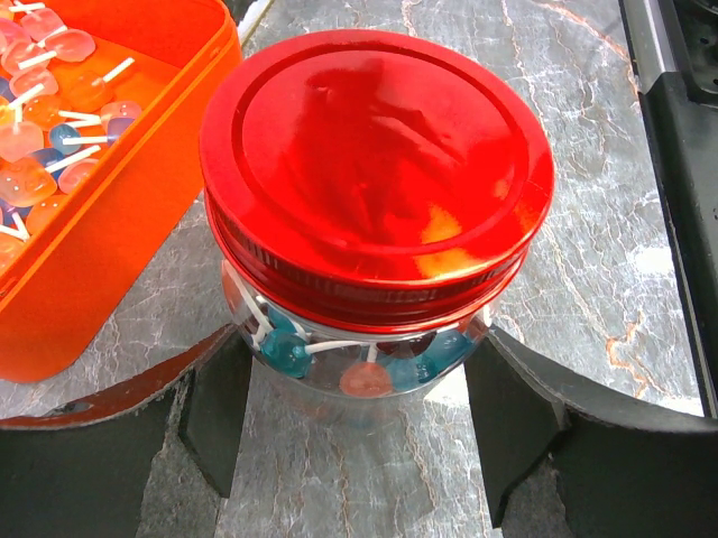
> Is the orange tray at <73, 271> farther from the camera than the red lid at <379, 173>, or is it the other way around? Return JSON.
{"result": "orange tray"}
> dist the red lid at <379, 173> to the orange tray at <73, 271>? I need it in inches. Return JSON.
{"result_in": 5.8}
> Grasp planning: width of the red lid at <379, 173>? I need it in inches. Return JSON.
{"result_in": 2.2}
